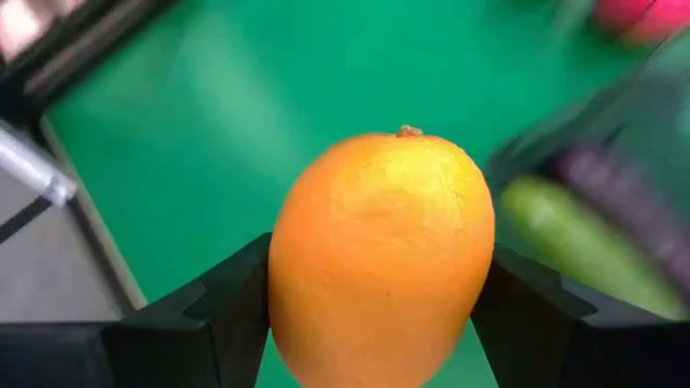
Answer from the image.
Which one, the orange fruit located at <383, 259> or the purple eggplant, is farther from the gripper's fingertips?

The purple eggplant.

To be at the green cucumber, must the orange fruit located at <383, 259> go farther from the camera or closer to it?

Farther.

Relative to the green cucumber, which way is the orange fruit located at <383, 259> in the photo: right or left?

Left.

In image coordinates, must the green cucumber move up or down to reach the purple eggplant?

Up.

